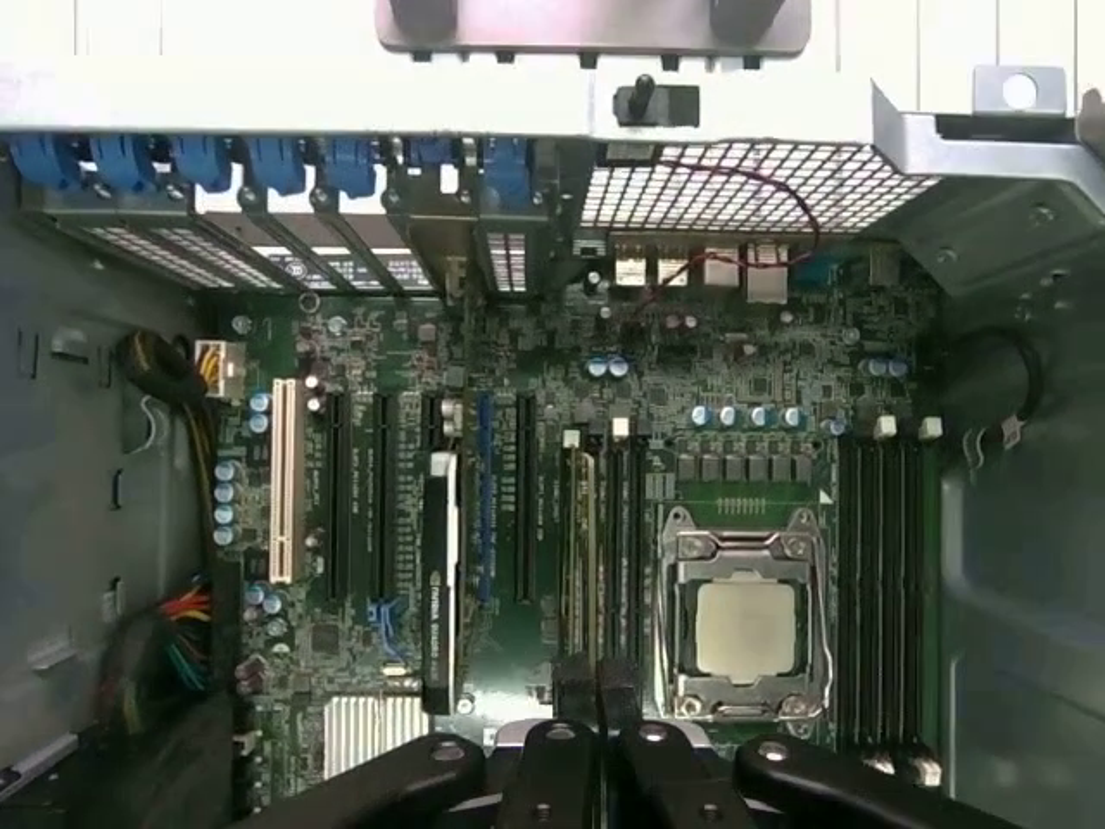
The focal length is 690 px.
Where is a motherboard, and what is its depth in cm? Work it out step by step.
Pixel: (677, 479)
Endpoints: (222, 551), (937, 499)
Size in the image = √((937 - 222)² + (551 - 499)²) = 717 px
Real size ≈ 31.7 cm
Distance from the camera = focal length × real size / size in the image = 690 × 31.7 / 717 = 30.5 cm
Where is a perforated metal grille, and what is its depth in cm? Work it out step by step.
Pixel: (850, 185)
Endpoints: (589, 187), (928, 187)
Size in the image = 928 - 589 = 339 px
Real size ≈ 11.1 cm
Distance from the camera = focal length × real size / size in the image = 690 × 11.1 / 339 = 22.6 cm
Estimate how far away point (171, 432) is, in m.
0.278
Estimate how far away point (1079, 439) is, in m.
0.230
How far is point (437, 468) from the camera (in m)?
0.236
